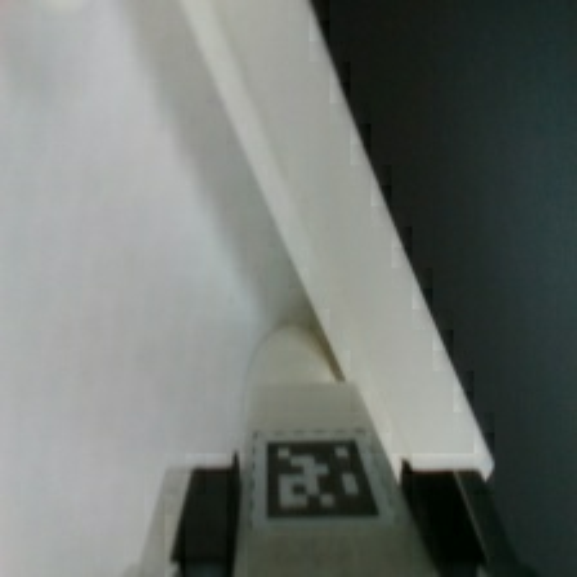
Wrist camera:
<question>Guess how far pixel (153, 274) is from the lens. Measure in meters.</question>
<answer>approximately 0.140 m</answer>
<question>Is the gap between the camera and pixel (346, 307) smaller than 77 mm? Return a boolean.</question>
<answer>false</answer>
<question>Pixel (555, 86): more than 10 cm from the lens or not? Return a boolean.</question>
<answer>true</answer>
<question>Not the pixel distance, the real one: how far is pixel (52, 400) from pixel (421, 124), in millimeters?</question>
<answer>approximately 141 mm</answer>
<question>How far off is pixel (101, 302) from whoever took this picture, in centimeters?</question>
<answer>approximately 13.9 cm</answer>
